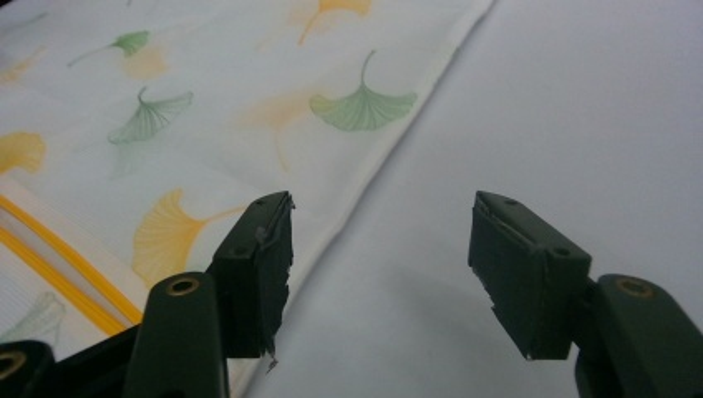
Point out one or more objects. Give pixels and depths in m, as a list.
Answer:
- bare mat (562, 106): 0.167 m

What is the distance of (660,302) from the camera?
5.9 cm

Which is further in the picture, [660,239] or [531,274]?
[660,239]

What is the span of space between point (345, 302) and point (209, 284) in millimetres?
73

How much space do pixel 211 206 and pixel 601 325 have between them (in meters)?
0.153

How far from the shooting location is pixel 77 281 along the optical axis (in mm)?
158

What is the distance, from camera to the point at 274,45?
0.782 ft

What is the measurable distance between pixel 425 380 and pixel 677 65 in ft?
0.615

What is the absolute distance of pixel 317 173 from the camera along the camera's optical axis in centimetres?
16.7

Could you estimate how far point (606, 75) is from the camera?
174mm

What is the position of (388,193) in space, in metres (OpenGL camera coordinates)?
(0.016, 0.002, -0.155)

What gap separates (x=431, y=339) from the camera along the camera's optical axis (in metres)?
0.120

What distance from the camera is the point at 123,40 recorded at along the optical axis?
286mm

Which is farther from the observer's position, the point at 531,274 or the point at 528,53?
the point at 528,53

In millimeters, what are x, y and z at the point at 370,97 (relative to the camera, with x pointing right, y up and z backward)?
(10, 54, -190)

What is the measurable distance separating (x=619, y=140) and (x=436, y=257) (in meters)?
0.095

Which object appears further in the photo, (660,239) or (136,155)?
(136,155)

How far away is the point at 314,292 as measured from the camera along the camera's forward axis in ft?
0.446
